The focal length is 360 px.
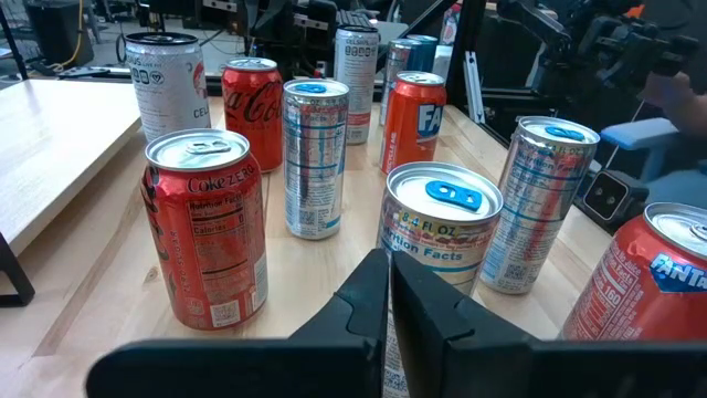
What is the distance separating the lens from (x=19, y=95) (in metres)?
0.45

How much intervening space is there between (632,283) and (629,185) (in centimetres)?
25.8

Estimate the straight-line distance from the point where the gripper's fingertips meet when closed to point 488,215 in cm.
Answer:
6.0

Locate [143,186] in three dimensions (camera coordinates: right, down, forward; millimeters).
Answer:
(-116, -9, 192)

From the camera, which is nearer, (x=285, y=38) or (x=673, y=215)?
(x=673, y=215)

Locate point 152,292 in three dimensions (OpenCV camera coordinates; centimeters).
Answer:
(-14.9, 6.6, 25.9)

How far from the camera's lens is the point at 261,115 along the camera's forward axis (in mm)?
389

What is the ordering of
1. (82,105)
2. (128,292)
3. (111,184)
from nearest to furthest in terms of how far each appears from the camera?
(128,292) < (111,184) < (82,105)

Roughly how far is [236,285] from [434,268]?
134mm

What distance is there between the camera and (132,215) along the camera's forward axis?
333 millimetres

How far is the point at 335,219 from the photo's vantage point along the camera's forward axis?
329mm

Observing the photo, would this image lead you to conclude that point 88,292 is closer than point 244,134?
Yes

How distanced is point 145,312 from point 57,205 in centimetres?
12.0

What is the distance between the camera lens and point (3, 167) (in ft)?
0.99

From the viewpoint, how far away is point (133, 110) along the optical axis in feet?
1.47

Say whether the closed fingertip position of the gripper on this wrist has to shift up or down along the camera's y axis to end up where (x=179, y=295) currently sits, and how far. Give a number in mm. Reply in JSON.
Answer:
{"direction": "down", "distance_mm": 39}

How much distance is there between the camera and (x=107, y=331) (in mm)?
229

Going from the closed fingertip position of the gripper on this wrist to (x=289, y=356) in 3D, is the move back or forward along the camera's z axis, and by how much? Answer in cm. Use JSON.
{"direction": "back", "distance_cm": 7.5}

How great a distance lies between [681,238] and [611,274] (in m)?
0.04

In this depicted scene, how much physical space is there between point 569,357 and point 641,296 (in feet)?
0.60

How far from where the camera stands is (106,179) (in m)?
0.38

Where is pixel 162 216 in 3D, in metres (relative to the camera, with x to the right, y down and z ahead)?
(-0.102, 0.007, 0.188)

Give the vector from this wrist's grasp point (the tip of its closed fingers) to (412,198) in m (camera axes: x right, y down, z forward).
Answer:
(0.014, -0.021, 0.042)

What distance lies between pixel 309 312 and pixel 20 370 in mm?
169

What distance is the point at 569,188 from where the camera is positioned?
24.3 centimetres

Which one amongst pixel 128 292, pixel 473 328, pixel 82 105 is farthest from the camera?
pixel 82 105
